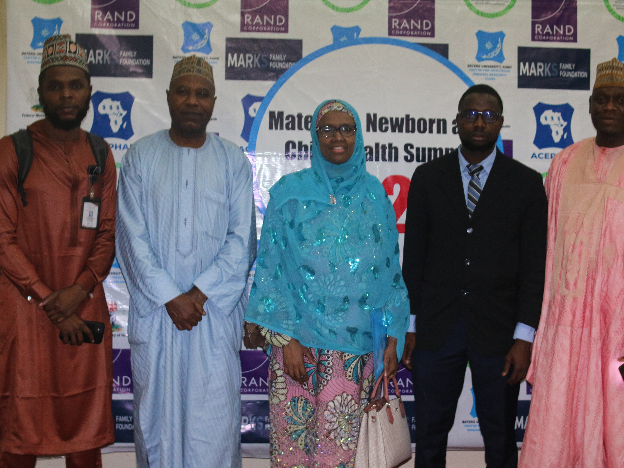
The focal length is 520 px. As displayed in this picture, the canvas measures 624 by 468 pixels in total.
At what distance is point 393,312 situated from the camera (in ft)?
7.47

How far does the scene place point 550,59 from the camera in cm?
326

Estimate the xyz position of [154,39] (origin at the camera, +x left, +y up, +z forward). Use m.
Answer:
(0.97, 1.20, 3.24)

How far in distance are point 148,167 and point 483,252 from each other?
1586 mm

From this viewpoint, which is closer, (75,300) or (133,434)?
(75,300)

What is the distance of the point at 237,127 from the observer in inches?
129

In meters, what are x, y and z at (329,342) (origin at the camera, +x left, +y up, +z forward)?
(-0.07, -0.46, 2.19)

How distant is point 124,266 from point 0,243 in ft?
1.72

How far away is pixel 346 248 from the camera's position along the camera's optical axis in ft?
7.24

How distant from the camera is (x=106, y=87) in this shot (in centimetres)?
324

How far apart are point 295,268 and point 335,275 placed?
0.59 ft

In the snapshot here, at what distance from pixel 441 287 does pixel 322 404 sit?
0.74 meters

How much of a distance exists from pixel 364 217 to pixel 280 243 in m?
0.38

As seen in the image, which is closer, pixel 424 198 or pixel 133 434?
pixel 424 198

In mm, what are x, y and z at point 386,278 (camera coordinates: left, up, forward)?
(-325, -197, 2275)

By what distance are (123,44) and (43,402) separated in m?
2.09

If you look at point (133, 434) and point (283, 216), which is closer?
point (283, 216)

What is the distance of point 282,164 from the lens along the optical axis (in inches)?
129

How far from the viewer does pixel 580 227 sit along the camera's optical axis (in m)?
2.34

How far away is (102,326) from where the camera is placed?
7.93 feet

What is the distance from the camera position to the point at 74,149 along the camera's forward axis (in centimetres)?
254
